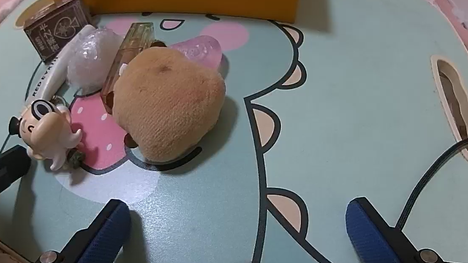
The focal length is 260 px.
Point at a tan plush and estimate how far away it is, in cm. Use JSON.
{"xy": [168, 106], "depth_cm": 11.0}
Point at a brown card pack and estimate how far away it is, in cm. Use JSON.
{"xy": [54, 32], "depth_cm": 16.1}
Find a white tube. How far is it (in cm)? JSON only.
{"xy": [48, 80], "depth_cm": 14.5}
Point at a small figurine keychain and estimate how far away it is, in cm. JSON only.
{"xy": [50, 135], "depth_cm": 10.4}
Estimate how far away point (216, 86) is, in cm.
12.1
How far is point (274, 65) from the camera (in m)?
0.16
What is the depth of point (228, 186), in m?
0.12
